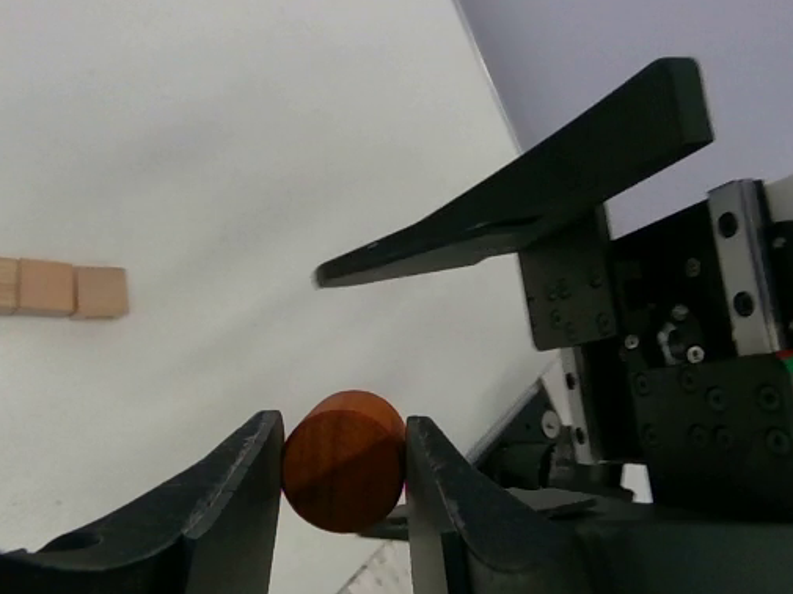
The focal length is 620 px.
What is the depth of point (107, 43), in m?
0.424
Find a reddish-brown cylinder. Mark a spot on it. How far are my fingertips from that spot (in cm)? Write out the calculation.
Where the fingertips would meet: at (344, 427), depth ≈ 14.9 cm
Reddish-brown cylinder: at (343, 470), depth ≈ 14.1 cm
Ahead = object depth - fingertip depth = 14.1 - 14.9 = -0.8 cm
Right of the fingertips ≈ 0.0 cm
Down from the fingertips ≈ 0.9 cm
Total distance = √(ahead² + right² + down²) = √((-0.8)² + 0.0² + 0.9²) = 1.2 cm
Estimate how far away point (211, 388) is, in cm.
44.9
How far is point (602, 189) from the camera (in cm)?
15.5
